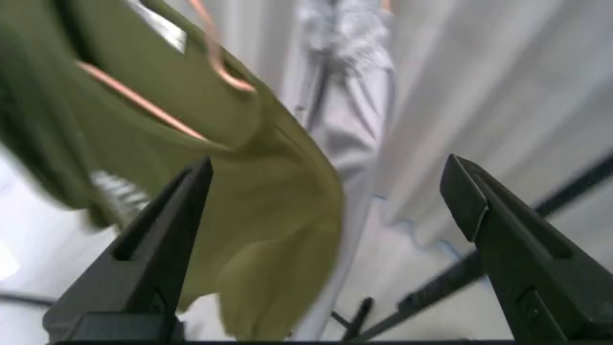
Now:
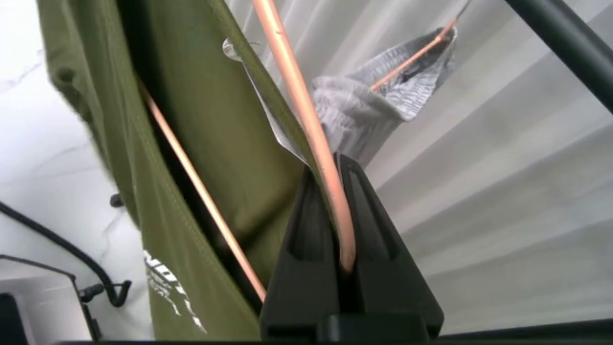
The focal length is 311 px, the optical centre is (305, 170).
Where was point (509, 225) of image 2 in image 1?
[519, 124]
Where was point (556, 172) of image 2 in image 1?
[544, 52]
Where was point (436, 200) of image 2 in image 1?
[441, 132]
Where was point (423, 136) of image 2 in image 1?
[404, 76]
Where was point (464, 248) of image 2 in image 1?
[486, 166]
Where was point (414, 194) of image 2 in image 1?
[417, 135]
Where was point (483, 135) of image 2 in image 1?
[460, 49]
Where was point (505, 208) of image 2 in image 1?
[509, 109]
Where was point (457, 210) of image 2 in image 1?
[464, 132]
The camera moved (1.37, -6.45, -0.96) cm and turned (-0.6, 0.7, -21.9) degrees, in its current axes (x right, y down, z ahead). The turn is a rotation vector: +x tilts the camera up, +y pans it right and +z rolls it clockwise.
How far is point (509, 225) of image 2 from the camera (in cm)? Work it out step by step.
In image 1: (519, 124)
Lens distortion: small
Corrected for the turn = (519, 124) rotated by (0.6, -0.7, 21.9) degrees = (516, 203)
Parallax in y = 203 − 225 = -22 px
Pixels from centre = 203 − 170 = 33 px
Depth = (focal length × move down − pixels from centre × move ahead) / parallax = (311 × (-6.45) − 33 × (-0.96)) / (-22) = (-2005.95 − (-31.68)) / (-22) = -1974.27 / (-22) = 89.7 cm
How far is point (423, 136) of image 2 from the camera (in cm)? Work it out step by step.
In image 1: (404, 76)
Lens distortion: small
Corrected for the turn = (404, 76) rotated by (0.6, -0.7, 21.9) degrees = (429, 116)
Parallax in y = 116 − 136 = -20 px
Pixels from centre = 116 − 170 = -54 px
Depth = (focal length × move down − pixels from centre × move ahead) / parallax = (311 × (-6.45) − (-54) × (-0.96)) / (-20) = (-2005.95 − 51.84) / (-20) = -2057.79 / (-20) = 102.9 cm
